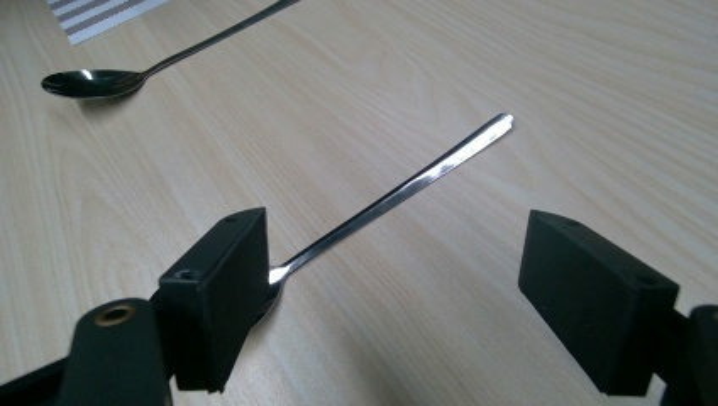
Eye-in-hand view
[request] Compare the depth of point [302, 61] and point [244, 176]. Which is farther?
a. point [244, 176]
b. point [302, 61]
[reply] b. point [302, 61]
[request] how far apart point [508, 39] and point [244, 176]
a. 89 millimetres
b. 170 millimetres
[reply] b. 170 millimetres
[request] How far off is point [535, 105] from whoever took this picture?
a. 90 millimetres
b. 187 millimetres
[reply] b. 187 millimetres
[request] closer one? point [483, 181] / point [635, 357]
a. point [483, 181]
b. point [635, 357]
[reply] b. point [635, 357]
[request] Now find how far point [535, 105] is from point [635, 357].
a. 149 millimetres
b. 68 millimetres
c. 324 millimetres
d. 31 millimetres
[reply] a. 149 millimetres
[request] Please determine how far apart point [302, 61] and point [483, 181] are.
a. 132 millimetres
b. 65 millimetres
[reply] a. 132 millimetres
